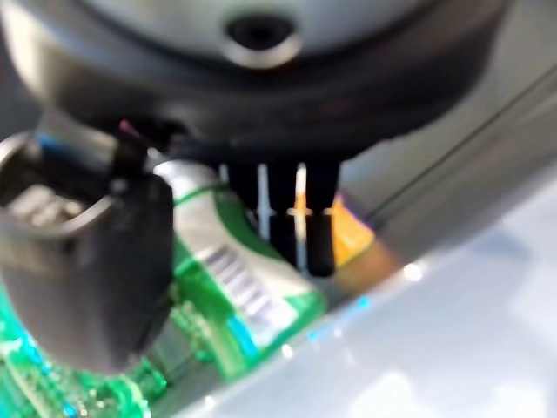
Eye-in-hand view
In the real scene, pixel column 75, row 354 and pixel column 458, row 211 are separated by 187 mm, point to point.
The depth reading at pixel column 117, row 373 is 72 mm.
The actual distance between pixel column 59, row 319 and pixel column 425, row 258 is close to 122 mm.
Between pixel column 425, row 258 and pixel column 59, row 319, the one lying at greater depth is pixel column 425, row 258.
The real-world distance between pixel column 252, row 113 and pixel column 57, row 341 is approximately 68 mm.
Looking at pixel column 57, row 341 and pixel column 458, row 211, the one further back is pixel column 458, row 211.
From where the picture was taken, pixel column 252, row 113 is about 53 mm away.
